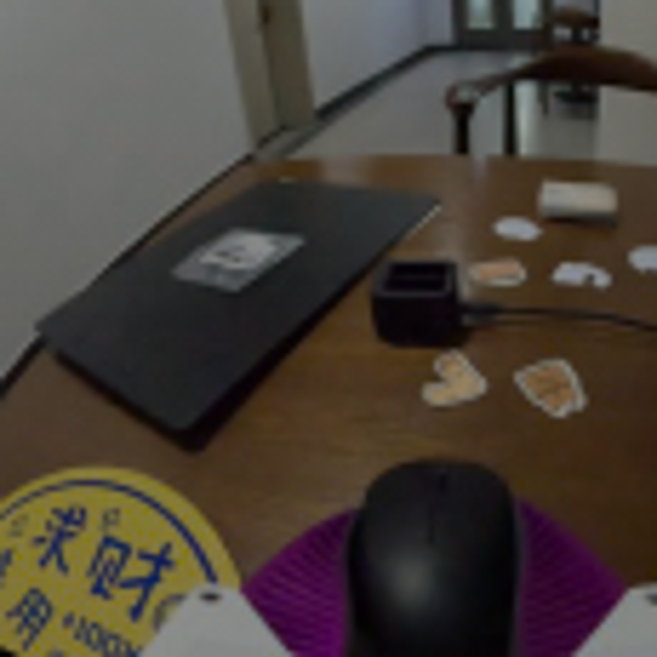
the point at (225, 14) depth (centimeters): 237.0
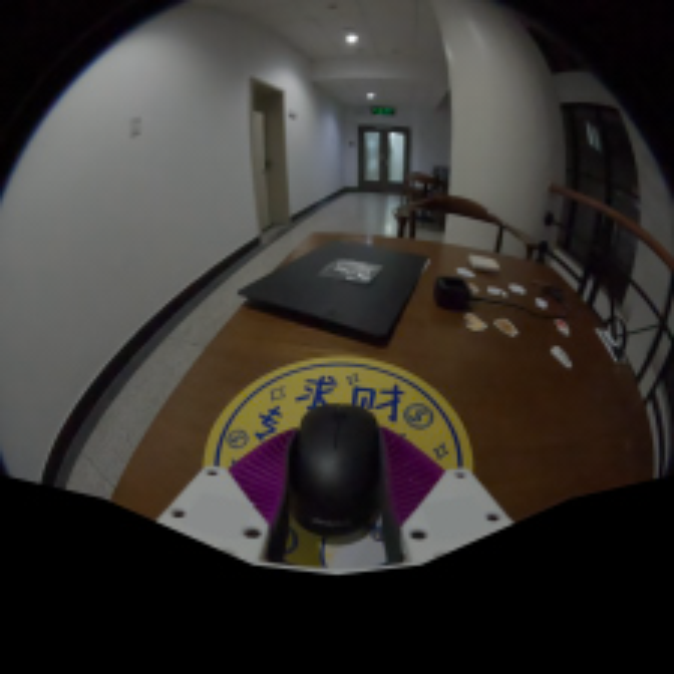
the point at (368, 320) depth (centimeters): 31.8
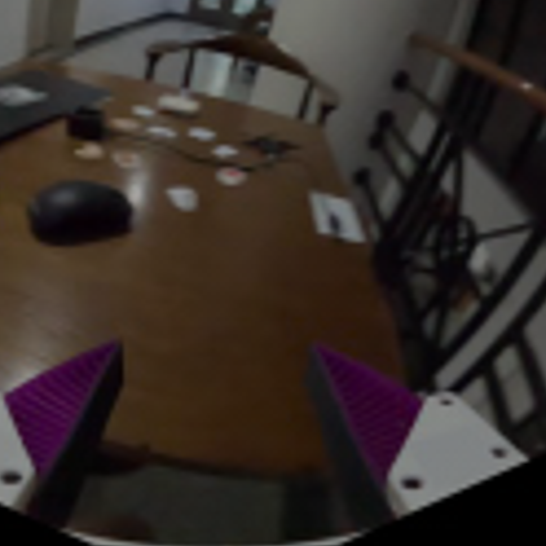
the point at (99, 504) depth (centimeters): 77.5
